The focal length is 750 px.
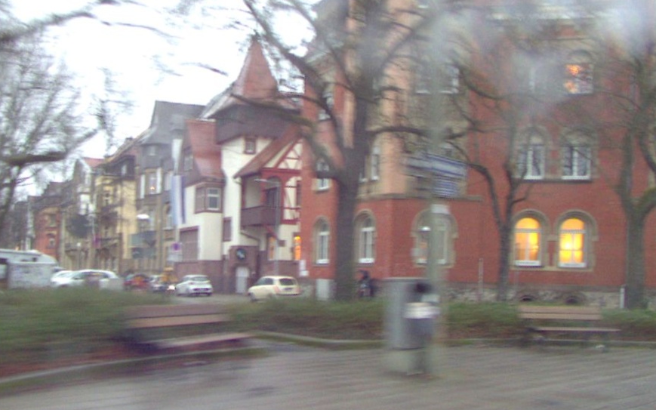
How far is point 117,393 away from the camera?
7362mm

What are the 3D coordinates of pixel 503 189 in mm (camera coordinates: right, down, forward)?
(8055, -588, 38282)

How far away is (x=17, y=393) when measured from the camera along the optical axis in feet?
22.5

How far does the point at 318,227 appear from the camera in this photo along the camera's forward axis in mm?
43889

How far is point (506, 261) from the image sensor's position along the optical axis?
34.8 meters

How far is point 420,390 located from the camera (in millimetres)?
9126

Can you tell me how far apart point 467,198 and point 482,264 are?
3.10 m

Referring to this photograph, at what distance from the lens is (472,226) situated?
37.7 metres

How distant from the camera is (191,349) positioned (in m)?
10.2

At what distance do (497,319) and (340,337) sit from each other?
15.5ft

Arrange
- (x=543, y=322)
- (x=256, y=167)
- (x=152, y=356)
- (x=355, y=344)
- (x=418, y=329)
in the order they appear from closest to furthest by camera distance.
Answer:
(x=152, y=356)
(x=418, y=329)
(x=355, y=344)
(x=543, y=322)
(x=256, y=167)

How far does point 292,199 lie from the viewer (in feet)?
183

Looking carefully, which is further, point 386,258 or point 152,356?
point 386,258

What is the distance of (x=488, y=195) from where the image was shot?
38194 millimetres

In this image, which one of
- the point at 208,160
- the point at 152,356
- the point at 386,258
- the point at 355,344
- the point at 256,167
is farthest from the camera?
the point at 208,160

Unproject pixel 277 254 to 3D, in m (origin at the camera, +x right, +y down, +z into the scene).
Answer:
(-3.75, 3.50, 55.59)

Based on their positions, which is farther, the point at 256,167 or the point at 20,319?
the point at 256,167

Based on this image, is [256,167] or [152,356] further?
[256,167]

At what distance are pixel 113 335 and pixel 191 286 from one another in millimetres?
42494

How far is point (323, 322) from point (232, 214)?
44.7 meters

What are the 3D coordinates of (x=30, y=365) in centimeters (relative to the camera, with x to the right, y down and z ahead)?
(-325, 168, 772)

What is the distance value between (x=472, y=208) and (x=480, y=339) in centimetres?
2277

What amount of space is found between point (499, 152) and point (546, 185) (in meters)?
2.63
